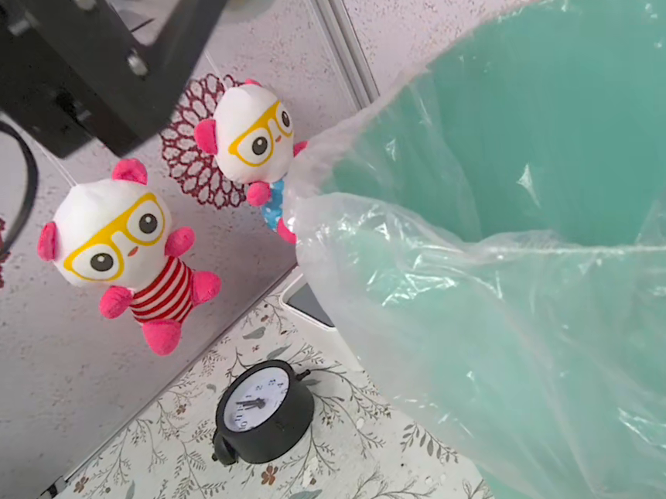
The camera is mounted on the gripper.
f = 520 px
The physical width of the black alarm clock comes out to 9.8 cm.
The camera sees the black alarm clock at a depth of 49.5 cm.
